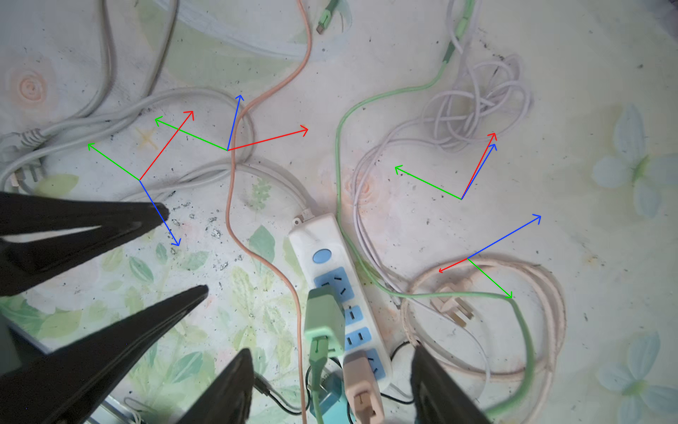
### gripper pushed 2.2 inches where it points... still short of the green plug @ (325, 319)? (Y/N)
Y

